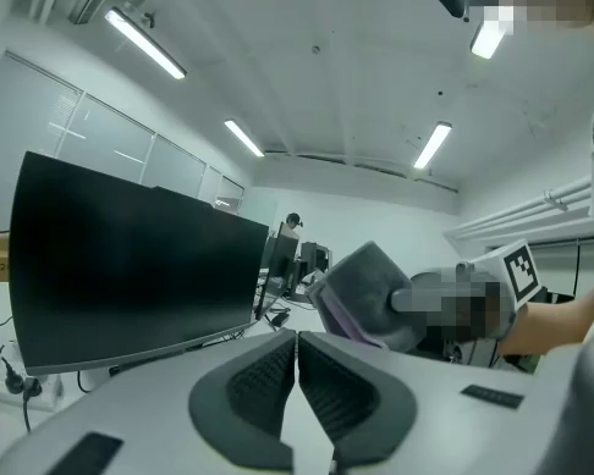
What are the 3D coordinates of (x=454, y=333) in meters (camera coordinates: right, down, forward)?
(0.183, 0.111, 0.161)

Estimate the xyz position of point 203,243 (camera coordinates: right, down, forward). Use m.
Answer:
(-0.200, 0.012, 0.370)

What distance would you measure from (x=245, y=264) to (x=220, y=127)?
3.942 metres

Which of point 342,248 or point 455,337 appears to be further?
point 342,248

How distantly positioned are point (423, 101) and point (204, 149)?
147.86 inches

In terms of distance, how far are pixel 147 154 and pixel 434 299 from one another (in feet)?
10.765

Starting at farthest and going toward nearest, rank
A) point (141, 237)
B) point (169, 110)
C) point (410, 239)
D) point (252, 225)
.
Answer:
point (410, 239)
point (169, 110)
point (252, 225)
point (141, 237)

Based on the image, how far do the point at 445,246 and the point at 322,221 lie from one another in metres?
2.975

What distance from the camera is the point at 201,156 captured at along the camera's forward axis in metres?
3.080

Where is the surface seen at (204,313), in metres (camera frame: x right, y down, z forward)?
(-0.219, 0.179, 0.392)

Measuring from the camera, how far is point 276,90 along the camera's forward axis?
2643mm

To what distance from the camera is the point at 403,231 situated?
3859 millimetres

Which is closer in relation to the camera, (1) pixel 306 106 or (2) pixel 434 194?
(1) pixel 306 106

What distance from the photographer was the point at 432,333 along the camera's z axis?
0.575 feet

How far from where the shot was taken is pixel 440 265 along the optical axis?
3575mm

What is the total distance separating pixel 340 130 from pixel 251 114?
6.076ft

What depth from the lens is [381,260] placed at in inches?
7.53

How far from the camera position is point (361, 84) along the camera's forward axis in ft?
6.920

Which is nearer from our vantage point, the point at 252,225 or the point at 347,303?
the point at 347,303

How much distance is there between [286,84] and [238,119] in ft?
4.954

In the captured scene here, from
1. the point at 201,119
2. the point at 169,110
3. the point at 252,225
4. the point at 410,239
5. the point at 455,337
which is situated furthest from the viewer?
the point at 410,239

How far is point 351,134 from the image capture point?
311.3 centimetres

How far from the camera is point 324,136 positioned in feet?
12.103
